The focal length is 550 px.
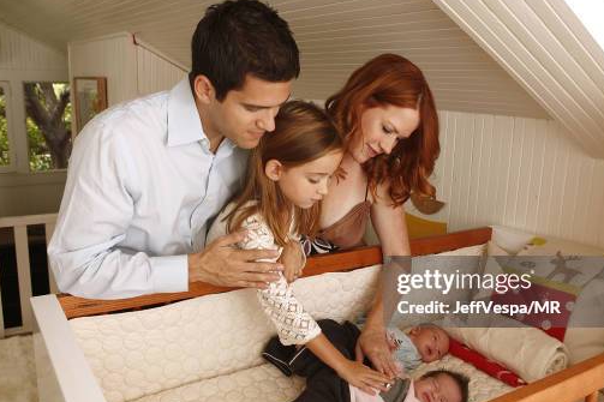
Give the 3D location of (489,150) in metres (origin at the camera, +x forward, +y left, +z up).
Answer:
(2.29, -0.79, 0.21)

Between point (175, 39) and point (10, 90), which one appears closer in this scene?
point (175, 39)

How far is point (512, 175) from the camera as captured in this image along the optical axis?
2.22 metres

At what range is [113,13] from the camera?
380 centimetres

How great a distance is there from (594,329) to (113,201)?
1.47 metres

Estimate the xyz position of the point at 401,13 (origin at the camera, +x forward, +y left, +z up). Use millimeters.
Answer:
(1777, -323, 607)

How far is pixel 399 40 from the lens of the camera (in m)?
1.98

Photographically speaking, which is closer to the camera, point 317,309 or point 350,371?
point 350,371

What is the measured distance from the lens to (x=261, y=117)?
4.09 feet

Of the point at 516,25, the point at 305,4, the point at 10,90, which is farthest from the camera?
the point at 10,90

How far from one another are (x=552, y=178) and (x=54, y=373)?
1796 millimetres

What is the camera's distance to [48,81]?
22.1 ft

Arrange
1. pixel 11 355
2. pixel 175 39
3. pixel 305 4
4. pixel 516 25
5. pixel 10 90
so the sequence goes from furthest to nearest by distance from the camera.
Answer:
1. pixel 10 90
2. pixel 175 39
3. pixel 11 355
4. pixel 305 4
5. pixel 516 25

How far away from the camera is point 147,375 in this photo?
1589 mm

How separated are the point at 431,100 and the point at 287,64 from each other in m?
0.59

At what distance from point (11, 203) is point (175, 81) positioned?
12.8 feet

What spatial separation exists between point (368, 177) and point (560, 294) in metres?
0.76

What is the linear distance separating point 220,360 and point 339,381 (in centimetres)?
43

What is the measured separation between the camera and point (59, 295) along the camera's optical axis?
4.74 ft

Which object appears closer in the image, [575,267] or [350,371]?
[350,371]

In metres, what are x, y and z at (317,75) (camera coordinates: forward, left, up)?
(2.73, -0.08, 0.62)

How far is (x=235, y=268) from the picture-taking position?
4.52 feet

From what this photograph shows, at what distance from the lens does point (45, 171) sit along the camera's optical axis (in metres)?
6.89
